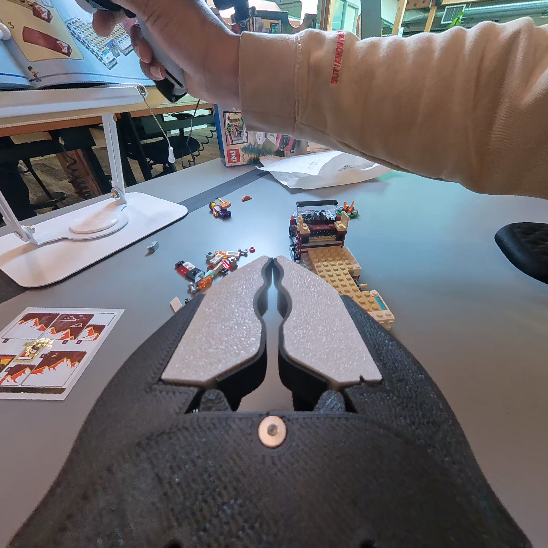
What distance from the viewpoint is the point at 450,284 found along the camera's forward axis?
24.9 centimetres

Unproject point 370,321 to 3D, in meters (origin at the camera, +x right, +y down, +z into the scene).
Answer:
(0.035, 0.017, 0.084)

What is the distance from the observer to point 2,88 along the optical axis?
0.626ft

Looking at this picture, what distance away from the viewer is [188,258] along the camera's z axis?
0.287 meters

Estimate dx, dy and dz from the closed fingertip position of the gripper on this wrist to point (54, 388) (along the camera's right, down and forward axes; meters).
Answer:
(-0.161, 0.093, 0.025)

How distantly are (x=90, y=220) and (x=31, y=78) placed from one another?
17.0cm

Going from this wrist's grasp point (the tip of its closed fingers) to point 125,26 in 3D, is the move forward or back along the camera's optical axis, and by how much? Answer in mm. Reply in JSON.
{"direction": "forward", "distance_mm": 107}

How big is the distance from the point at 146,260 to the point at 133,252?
1.20 inches

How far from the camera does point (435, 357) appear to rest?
0.611 ft

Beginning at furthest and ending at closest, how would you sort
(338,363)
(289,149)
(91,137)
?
(91,137)
(289,149)
(338,363)

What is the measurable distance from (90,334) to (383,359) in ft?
0.784

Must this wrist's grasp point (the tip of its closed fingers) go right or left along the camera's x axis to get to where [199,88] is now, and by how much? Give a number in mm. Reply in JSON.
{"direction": "left", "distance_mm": 75}

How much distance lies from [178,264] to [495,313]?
33.2 centimetres

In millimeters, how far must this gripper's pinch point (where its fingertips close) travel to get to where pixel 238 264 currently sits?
141

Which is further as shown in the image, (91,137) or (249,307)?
(91,137)

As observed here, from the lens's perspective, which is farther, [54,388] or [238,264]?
[238,264]

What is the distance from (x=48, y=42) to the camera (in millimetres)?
208

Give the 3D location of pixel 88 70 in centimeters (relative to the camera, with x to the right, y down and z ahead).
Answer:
(-18.8, -20.6, 23.3)

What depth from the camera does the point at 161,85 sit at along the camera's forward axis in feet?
0.805

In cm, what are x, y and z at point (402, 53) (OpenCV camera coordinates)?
(10.4, -17.9, 18.7)

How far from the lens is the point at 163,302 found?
0.761 ft

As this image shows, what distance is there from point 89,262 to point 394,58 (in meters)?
0.369

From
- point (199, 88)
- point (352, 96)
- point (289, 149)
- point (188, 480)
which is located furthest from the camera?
point (289, 149)

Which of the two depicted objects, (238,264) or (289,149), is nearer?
(238,264)

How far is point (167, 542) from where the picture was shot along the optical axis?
3.6 centimetres

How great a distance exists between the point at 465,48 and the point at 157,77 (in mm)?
274

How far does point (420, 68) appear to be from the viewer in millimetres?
185
